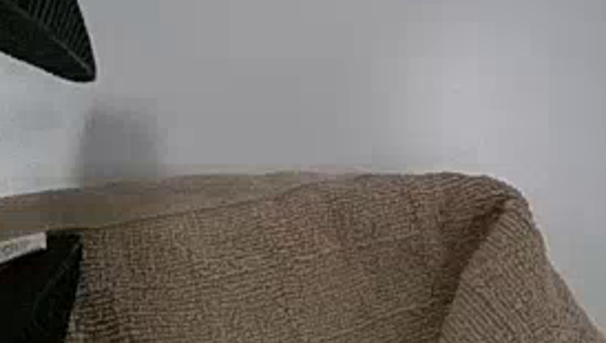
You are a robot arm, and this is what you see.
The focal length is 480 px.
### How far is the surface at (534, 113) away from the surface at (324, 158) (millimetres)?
119 millimetres.

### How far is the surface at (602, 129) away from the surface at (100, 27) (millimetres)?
255 millimetres.

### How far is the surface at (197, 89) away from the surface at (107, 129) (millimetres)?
42 millimetres.

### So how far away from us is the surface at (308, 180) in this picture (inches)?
8.0 inches.

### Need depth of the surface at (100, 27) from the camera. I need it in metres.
0.207 metres.

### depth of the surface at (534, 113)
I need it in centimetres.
25.2 centimetres.

